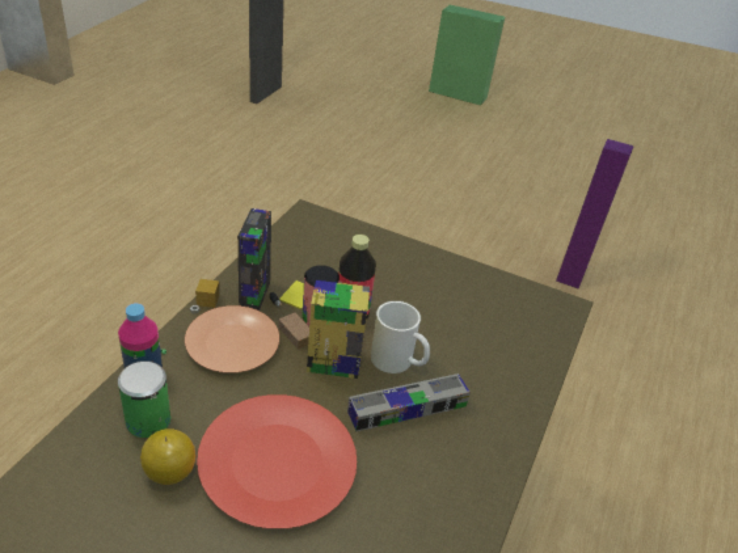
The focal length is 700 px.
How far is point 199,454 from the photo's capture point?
1085 millimetres

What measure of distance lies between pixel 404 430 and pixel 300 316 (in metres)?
0.32

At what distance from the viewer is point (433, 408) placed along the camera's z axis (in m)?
1.21

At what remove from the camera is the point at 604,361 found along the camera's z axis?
2398mm

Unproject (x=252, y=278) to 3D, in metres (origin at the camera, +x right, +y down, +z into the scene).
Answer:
(-0.223, 0.004, 1.321)

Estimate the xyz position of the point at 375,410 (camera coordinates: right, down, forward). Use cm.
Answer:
(0.9, 22.2, 116.5)

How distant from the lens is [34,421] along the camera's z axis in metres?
1.94

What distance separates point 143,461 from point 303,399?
0.956 feet

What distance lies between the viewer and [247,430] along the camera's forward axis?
1145 millimetres

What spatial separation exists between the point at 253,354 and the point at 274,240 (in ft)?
1.18

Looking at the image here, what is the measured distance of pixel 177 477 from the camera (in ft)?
3.36

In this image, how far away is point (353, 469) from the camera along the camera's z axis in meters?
1.10

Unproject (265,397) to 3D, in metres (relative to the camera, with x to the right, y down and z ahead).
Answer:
(-0.178, 0.208, 1.188)

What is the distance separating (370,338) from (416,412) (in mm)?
202

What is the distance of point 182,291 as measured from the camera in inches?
96.02

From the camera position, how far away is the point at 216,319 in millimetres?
1332

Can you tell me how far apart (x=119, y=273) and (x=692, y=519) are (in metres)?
1.95
